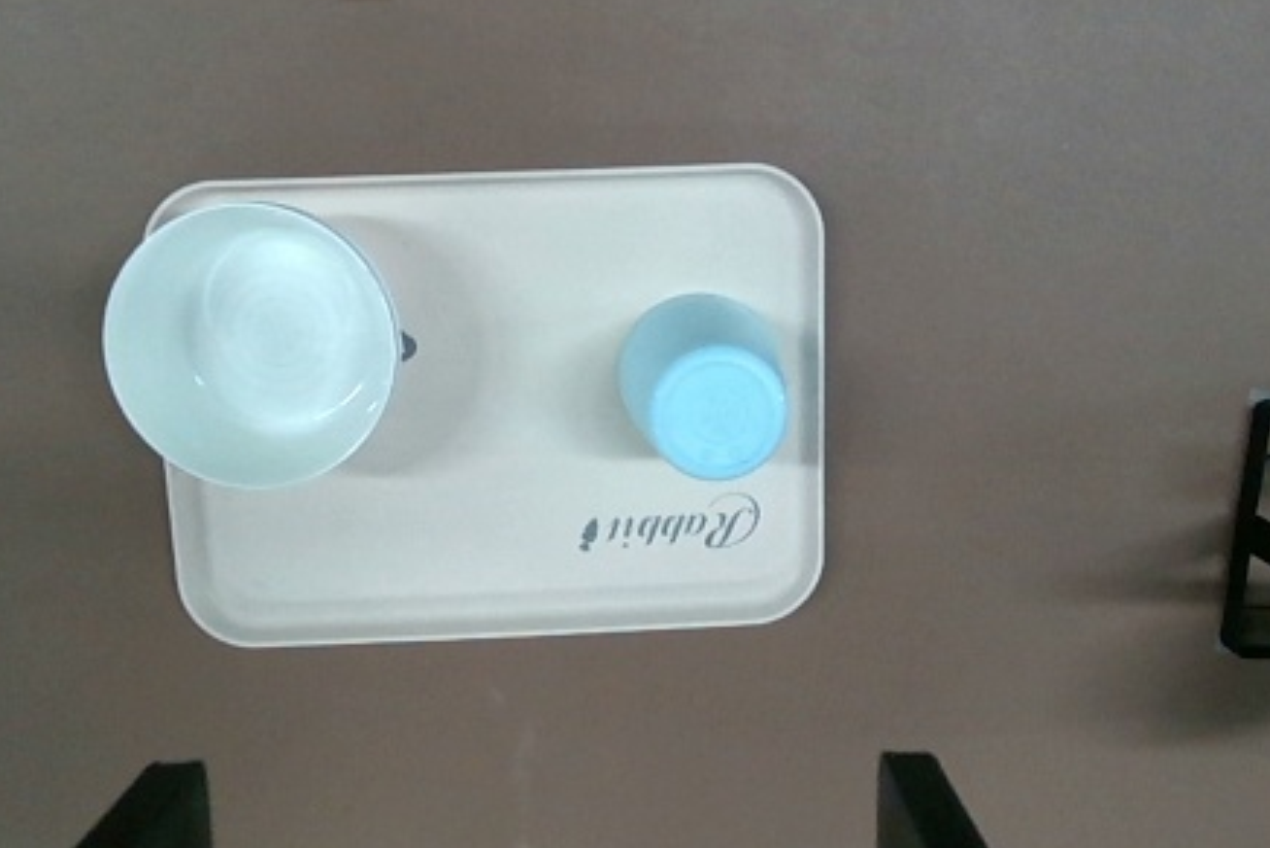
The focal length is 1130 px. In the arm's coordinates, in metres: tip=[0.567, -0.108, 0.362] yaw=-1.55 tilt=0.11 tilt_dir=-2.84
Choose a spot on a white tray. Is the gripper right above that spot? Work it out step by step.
White tray: pixel (505, 505)
Going straight down, the gripper lands at: (573, 332)
Error right in the image ≈ -0.035 m
Error up in the image ≈ -0.082 m
Image right, in the arm's axes = (cos(yaw), sin(yaw)) = (cos(-1.55), sin(-1.55)) = (0.021, -1.000)
Image up, in the arm's axes = (-sin(yaw), cos(yaw)) = (1.000, 0.021)
Move = error right × image right + error up × image up = -0.035 × (0.021, -1.000) + (-0.082) × (1.000, 0.021) = (-0.083, 0.033) m
Target = tip + move = (0.567, -0.108) + (-0.083, 0.033) = (0.484, -0.075) m
Length of the move = √((-0.083)² + 0.033²) = 0.089 m
Lined up (within 0.02 m)? 0.089 ≥ 0.02, so no
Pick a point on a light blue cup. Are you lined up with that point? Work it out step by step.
Light blue cup: pixel (700, 365)
Going straight down, the gripper lands at: (573, 332)
Error right in the image ≈ 0.050 m
Error up in the image ≈ 0.001 m
Image right, in the arm's axes = (cos(yaw), sin(yaw)) = (cos(-1.55), sin(-1.55)) = (0.021, -1.000)
Image up, in the arm's axes = (-sin(yaw), cos(yaw)) = (1.000, 0.021)
Move = error right × image right + error up × image up = 0.050 × (0.021, -1.000) + 0.001 × (1.000, 0.021) = (0.002, -0.050) m
Target = tip + move = (0.567, -0.108) + (0.002, -0.050) = (0.569, -0.158) m
Length of the move = √(0.002² + (-0.050)²) = 0.050 m
Lined up (within 0.02 m)? 0.050 ≥ 0.02, so no
